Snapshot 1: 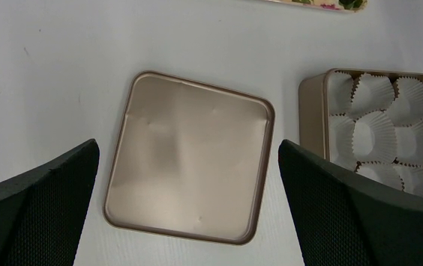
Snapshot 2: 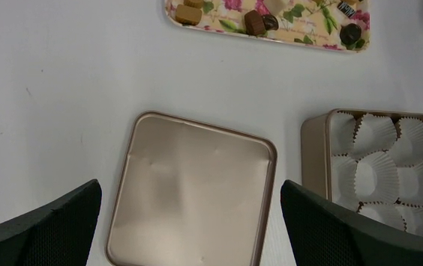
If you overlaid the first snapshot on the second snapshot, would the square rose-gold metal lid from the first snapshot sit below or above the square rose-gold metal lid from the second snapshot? above
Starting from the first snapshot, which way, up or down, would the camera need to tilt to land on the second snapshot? up
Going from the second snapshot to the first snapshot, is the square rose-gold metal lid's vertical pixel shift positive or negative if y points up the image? positive
